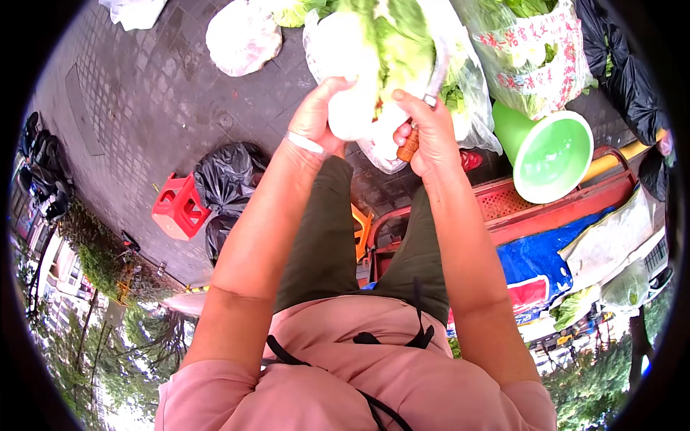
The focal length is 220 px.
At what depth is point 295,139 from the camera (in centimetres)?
24.3

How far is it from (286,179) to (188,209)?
1.347 meters

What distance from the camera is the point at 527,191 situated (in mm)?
502

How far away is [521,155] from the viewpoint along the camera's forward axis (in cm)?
43.5

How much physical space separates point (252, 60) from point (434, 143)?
0.645 metres

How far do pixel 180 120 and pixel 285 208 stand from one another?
1006 millimetres

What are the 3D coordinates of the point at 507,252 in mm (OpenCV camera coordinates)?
(558, 122, 610)

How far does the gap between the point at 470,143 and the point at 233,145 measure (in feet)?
3.012

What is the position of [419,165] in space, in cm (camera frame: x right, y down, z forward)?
(9.3, -6.7, 26.4)

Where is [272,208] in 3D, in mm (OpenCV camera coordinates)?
(-82, -10, 235)

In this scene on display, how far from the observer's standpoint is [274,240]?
0.233m

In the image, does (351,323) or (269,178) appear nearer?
(269,178)

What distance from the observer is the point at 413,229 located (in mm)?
545

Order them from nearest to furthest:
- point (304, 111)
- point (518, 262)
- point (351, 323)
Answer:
point (304, 111) → point (351, 323) → point (518, 262)

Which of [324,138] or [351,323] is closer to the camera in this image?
[324,138]

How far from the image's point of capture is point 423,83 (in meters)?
0.223

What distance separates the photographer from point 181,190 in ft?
3.072

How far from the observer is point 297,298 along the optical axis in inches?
14.60

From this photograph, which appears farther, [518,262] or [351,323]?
[518,262]

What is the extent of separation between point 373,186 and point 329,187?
20.61 inches

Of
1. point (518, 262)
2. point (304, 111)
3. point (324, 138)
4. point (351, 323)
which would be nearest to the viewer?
point (304, 111)

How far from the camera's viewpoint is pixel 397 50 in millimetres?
196

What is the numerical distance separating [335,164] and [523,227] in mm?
693
